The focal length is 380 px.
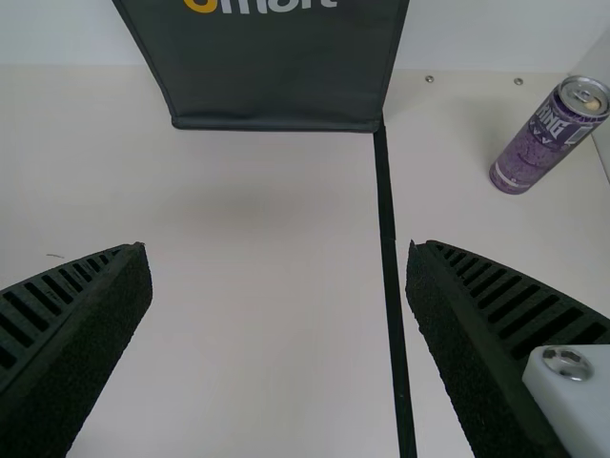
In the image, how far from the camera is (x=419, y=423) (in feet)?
1.262

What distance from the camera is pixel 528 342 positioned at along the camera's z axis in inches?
2.79

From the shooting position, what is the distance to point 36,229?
47.3 centimetres

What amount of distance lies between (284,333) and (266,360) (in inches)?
1.36

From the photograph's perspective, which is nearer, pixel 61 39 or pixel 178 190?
pixel 178 190

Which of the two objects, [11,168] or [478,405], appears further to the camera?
[11,168]

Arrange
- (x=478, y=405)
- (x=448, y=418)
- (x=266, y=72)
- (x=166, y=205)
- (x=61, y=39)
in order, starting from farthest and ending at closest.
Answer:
(x=61, y=39)
(x=166, y=205)
(x=266, y=72)
(x=448, y=418)
(x=478, y=405)

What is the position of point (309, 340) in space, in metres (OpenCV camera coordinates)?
(0.004, 0.125, 0.419)

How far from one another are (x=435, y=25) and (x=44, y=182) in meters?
0.586

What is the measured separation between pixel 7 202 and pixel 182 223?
23.8 centimetres

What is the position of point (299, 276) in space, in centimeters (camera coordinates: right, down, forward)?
(-0.7, 5.7, 45.0)

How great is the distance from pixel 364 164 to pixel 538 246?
0.246 meters

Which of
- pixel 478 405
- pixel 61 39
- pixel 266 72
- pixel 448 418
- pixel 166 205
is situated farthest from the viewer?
pixel 61 39

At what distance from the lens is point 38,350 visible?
0.070m

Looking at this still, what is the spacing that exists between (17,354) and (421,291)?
0.092 m

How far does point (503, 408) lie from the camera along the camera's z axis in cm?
6.1

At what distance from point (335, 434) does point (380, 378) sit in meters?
0.074

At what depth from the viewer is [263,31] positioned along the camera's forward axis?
1.322 feet

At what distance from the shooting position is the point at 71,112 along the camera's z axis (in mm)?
552

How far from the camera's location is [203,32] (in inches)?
15.99

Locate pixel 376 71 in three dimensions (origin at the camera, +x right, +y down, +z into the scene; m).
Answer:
(0.085, -0.190, 0.451)

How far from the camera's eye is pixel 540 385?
0.195 ft

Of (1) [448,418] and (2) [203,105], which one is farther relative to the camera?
(2) [203,105]
